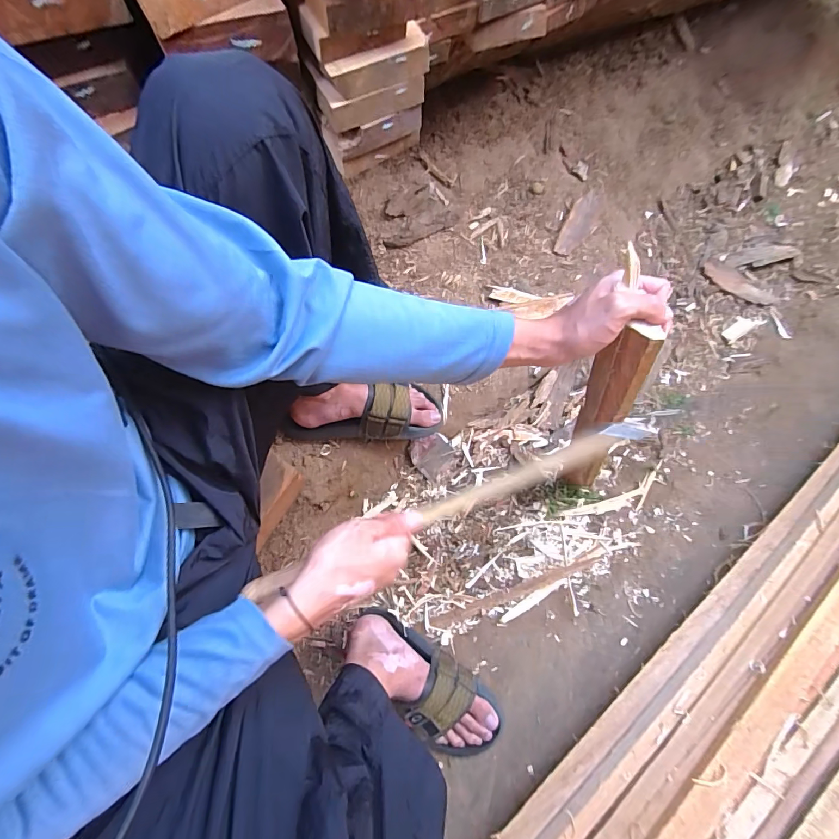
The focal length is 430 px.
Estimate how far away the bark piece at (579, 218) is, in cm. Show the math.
Opposite edges: (596, 189), (561, 256)
True span ≈ 15.5 cm
Apparent span = √((596 - 561)² + (256 - 189)²) = 76 px
Distance from the camera = focal length · true span / apparent span = 430 · 15.5 / 76 = 87.7 cm
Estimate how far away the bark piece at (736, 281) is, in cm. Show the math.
Opposite edges: (702, 267), (778, 302)
True span ≈ 18.0 cm
Apparent span = √((778 - 702)² + (302 - 267)²) = 84 px
Distance from the camera = focal length · true span / apparent span = 430 · 18.0 / 84 = 92.1 cm
